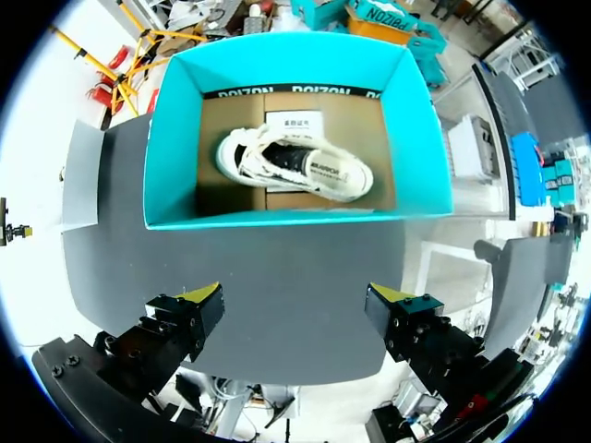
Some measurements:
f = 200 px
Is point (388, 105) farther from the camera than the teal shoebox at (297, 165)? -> Yep
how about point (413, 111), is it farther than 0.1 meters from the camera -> Yep
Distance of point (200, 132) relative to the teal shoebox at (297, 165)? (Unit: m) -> 0.237 meters
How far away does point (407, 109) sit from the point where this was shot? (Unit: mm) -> 259 millimeters
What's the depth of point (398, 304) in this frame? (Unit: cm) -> 7.8 centimeters
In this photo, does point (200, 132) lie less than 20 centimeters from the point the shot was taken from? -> Nope
